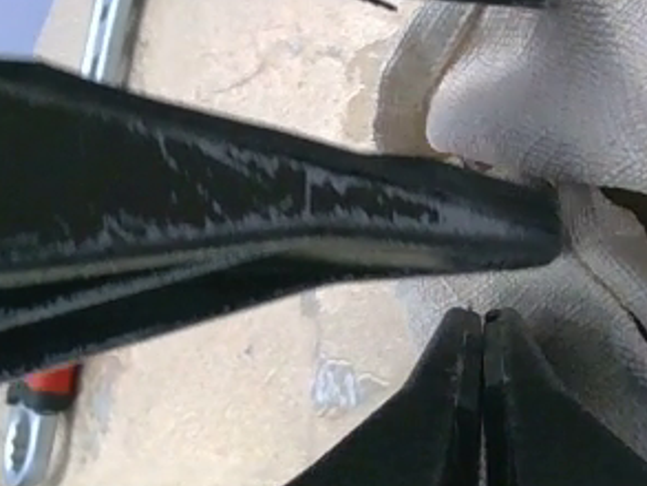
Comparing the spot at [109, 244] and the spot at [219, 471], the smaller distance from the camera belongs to the spot at [109, 244].
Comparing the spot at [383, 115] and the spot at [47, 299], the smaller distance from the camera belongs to the spot at [47, 299].
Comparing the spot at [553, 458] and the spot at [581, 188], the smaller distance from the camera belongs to the spot at [553, 458].
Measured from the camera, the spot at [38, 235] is 7.6 cm away.
